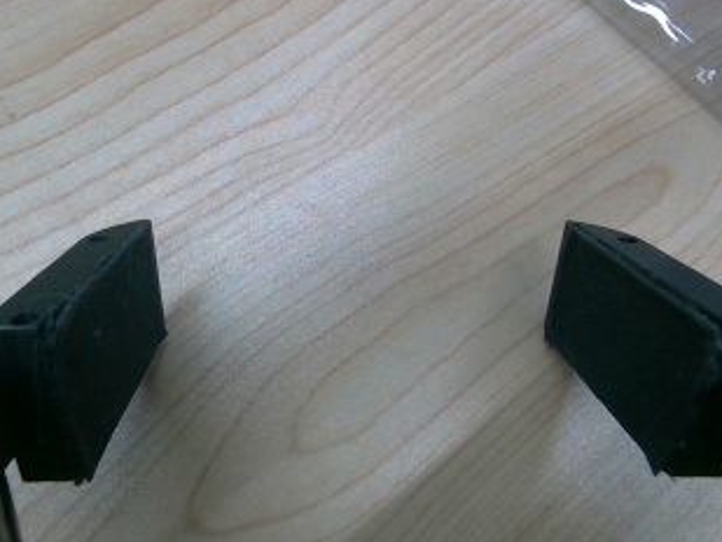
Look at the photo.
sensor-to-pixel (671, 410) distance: 0.063 meters
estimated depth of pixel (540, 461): 0.094 meters
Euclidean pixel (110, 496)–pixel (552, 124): 0.124 meters
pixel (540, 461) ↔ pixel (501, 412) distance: 0.011 meters
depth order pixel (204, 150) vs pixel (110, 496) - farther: Pixel (204, 150)
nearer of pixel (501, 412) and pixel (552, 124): Pixel (501, 412)
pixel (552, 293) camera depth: 0.097 meters
